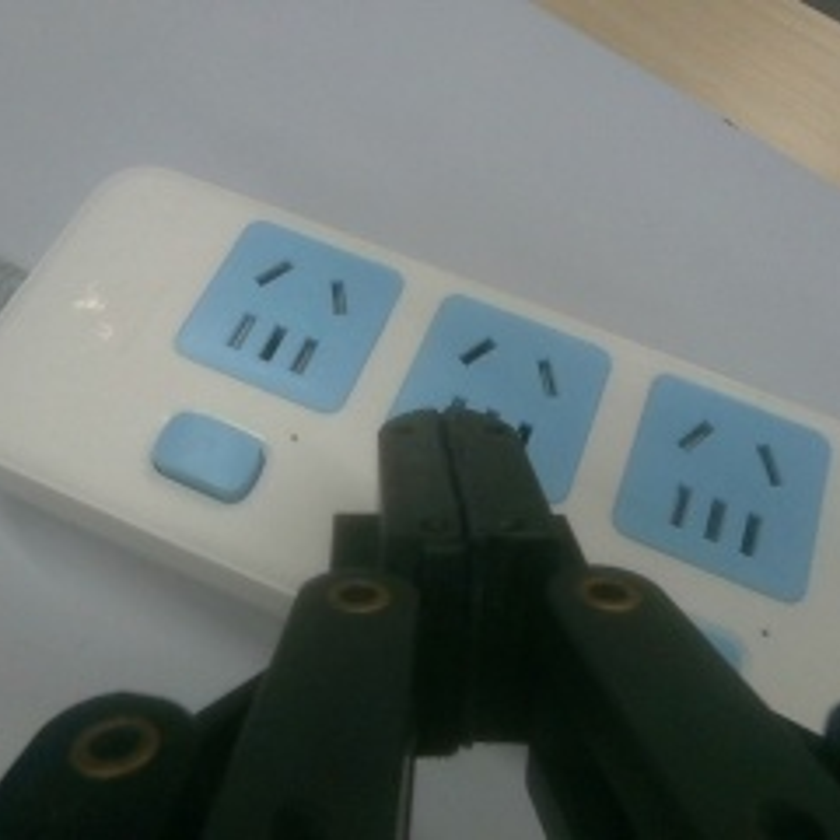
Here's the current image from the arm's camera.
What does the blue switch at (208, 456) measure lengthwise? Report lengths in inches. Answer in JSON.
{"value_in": 0.7}
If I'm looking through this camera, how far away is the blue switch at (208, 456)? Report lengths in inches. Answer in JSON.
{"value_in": 5.1}
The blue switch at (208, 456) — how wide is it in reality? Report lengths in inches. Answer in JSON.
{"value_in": 0.5}
